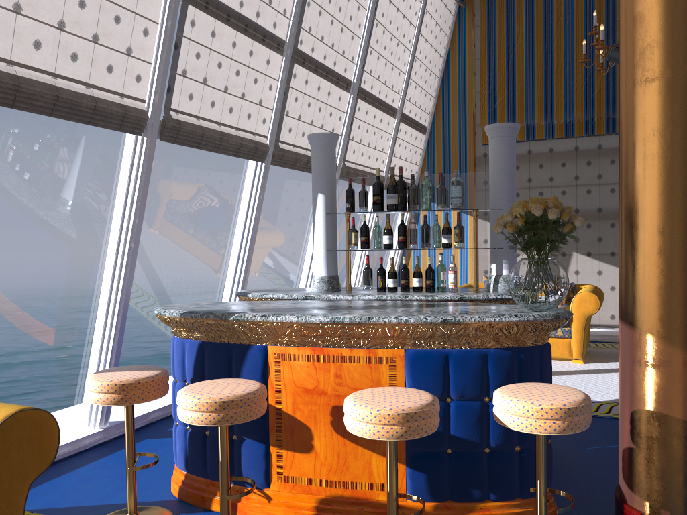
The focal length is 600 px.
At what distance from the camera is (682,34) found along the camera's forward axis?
2.53 meters

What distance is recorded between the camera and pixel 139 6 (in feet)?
12.2

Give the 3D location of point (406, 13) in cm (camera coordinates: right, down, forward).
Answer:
(64, -316, 752)

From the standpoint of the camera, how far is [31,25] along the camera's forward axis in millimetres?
3129

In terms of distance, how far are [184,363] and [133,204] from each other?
4.58 feet

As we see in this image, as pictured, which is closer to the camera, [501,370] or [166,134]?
[501,370]

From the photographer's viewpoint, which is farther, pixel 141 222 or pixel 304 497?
pixel 141 222

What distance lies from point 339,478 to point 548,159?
277 inches

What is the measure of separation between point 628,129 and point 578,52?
254 inches

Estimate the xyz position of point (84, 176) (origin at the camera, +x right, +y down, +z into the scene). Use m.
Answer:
(-10.59, -3.43, 23.22)

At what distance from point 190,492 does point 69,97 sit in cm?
231

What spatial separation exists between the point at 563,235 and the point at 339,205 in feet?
5.91

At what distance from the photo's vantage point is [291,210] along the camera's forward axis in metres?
29.0

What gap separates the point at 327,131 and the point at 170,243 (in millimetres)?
20457

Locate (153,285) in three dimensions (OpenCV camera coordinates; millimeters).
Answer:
(-8510, 933, 25029)

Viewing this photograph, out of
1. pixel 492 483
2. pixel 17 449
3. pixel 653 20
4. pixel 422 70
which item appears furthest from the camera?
pixel 422 70

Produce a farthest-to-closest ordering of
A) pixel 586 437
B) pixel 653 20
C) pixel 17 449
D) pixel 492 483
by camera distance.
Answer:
1. pixel 586 437
2. pixel 492 483
3. pixel 653 20
4. pixel 17 449

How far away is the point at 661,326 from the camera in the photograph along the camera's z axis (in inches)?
103

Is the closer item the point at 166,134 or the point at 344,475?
the point at 344,475

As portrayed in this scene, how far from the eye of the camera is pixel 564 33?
848 cm

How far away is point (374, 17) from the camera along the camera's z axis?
6.71 meters

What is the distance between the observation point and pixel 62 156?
2274 cm

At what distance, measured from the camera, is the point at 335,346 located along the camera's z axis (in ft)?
9.58
